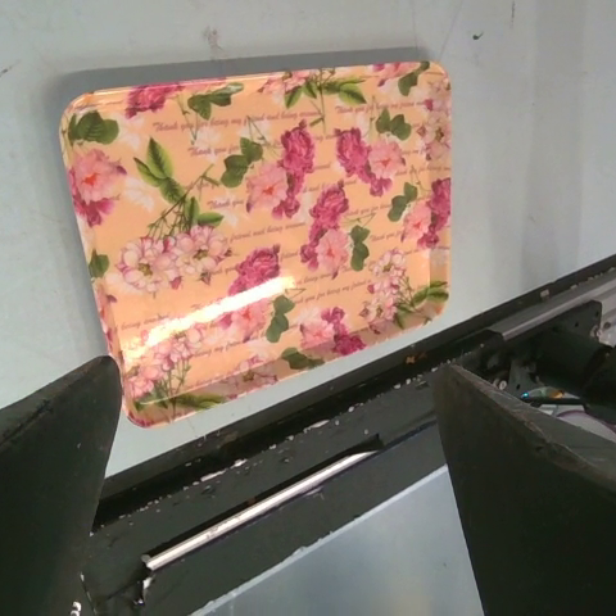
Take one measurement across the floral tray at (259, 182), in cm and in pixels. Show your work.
True size ≈ 21.3 cm
Edge pixels: (251, 76), (286, 378)
Size in the image = √((286 - 251)² + (378 - 76)²) = 304 px
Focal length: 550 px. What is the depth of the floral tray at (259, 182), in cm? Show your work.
Distance = focal length × true size / size in the image = 550 × 21.3 / 304 = 38.5 cm
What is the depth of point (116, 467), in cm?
38.0
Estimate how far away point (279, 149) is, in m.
0.376
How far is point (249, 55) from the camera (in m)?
0.352
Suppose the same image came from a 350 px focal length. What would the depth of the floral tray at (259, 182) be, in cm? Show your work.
Distance = focal length × true size / size in the image = 350 × 21.3 / 304 = 24.5 cm
